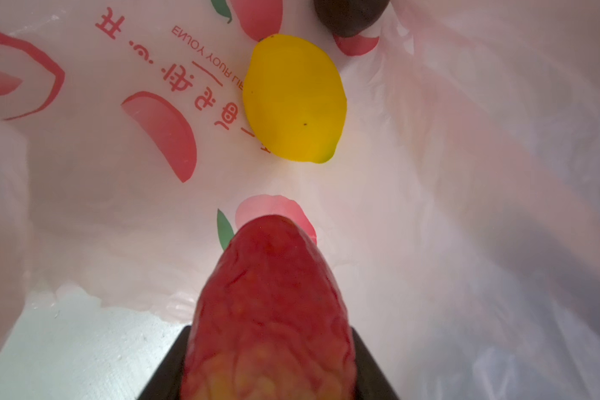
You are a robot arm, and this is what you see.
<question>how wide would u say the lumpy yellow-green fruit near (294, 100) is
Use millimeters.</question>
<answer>About 75 mm across.</answer>
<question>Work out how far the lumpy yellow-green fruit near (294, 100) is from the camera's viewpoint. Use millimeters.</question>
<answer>It's about 193 mm away.</answer>
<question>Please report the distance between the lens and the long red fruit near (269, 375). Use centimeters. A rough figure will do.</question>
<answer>The long red fruit near (269, 375) sits about 6 cm away.</answer>
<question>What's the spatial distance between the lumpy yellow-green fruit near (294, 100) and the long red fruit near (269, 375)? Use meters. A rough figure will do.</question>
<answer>It comes to 0.16 m.</answer>
